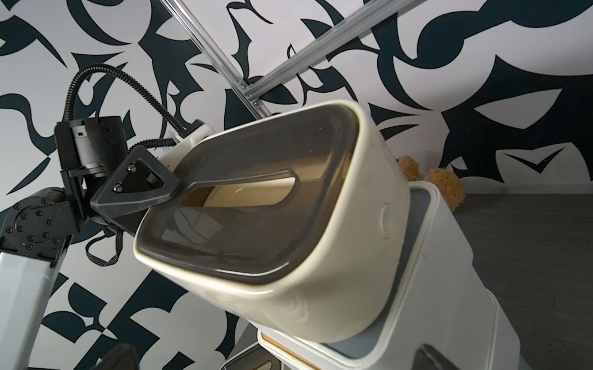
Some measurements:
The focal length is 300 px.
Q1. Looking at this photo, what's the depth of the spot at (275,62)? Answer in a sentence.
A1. Judging by eye, the spot at (275,62) is 74.8 centimetres from the camera.

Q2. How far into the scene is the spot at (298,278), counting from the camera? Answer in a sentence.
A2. The photo places the spot at (298,278) at a depth of 12.5 centimetres.

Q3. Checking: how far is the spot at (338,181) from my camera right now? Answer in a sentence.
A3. The camera is separated from the spot at (338,181) by 13.8 centimetres.

